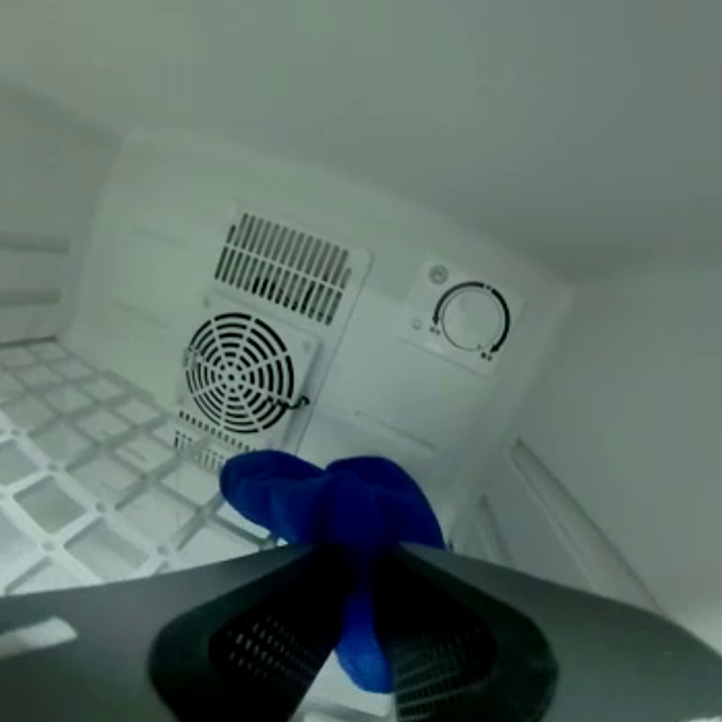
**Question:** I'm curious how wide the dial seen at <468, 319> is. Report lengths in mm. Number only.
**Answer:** 47

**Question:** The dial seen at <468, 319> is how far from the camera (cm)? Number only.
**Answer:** 17.7

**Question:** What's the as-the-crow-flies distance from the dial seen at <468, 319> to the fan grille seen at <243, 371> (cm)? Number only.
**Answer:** 14.2

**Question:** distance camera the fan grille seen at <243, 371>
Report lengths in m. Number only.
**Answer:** 0.189

